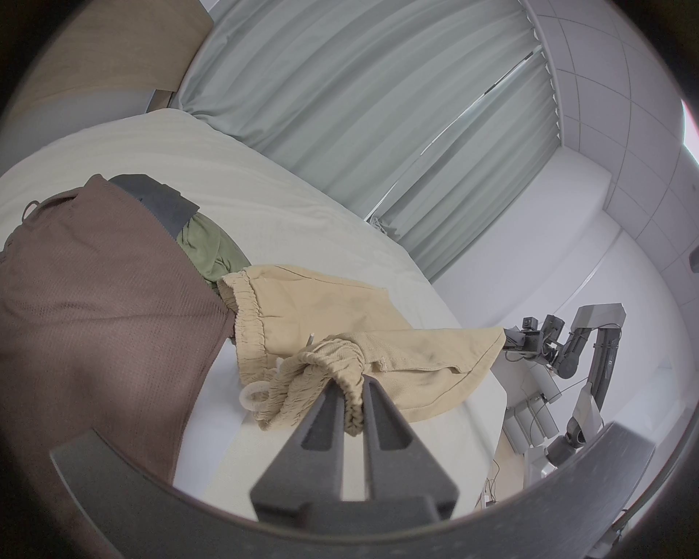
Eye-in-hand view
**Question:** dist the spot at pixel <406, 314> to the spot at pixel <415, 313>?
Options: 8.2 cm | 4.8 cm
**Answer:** 8.2 cm

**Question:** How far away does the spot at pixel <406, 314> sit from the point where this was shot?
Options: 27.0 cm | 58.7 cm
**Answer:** 58.7 cm

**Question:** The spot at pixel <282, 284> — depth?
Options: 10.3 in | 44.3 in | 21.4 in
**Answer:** 10.3 in

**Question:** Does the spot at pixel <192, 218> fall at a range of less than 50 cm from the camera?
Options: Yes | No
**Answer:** Yes

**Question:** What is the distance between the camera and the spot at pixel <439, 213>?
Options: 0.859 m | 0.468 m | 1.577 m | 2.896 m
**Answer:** 1.577 m

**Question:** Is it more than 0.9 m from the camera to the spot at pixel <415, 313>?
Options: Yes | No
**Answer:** No

